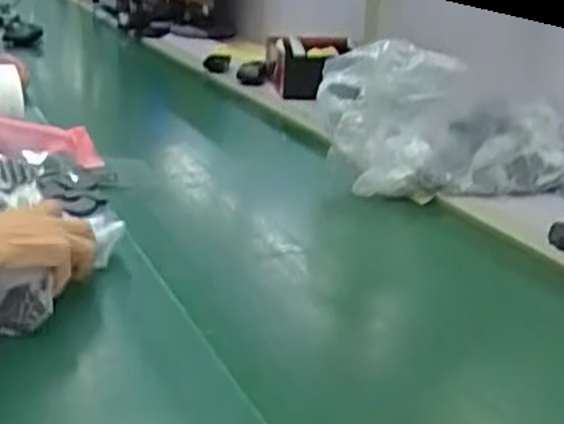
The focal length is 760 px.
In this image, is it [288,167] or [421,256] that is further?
[288,167]

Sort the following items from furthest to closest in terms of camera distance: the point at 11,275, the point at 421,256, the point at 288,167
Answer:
1. the point at 288,167
2. the point at 421,256
3. the point at 11,275

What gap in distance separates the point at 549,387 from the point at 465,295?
15.7 cm

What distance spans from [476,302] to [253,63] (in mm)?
763

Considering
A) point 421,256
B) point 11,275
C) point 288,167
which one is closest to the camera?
point 11,275

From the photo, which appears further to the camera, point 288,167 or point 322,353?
point 288,167

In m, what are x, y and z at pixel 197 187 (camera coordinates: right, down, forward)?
(-0.116, -0.034, 1.037)

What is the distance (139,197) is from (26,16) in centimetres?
134.7

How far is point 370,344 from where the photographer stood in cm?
106.8

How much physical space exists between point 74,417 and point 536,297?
2.125 ft

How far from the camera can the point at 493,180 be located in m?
1.00

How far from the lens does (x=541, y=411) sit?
982mm

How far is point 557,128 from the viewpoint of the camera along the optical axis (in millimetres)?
1086

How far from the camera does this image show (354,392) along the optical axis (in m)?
1.10

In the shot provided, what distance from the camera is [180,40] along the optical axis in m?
2.13

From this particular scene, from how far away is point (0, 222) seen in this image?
0.63 metres

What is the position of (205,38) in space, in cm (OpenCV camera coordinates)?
(-21.1, -47.9, 209.1)

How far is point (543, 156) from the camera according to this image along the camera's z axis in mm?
1012

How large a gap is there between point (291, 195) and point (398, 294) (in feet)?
1.08

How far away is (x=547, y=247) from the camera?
861 millimetres

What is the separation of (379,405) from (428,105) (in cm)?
43.0

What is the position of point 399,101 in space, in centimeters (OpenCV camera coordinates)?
(15.6, -14.7, 101.3)

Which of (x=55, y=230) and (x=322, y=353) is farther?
(x=322, y=353)
